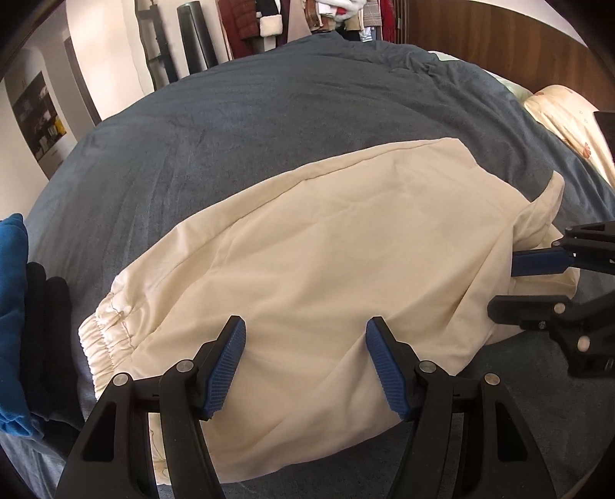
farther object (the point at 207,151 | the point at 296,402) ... point at 207,151
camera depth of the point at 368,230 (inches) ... 5
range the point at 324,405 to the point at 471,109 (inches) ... 19
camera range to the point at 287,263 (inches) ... 5
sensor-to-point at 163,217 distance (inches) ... 7
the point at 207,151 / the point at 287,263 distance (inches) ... 8
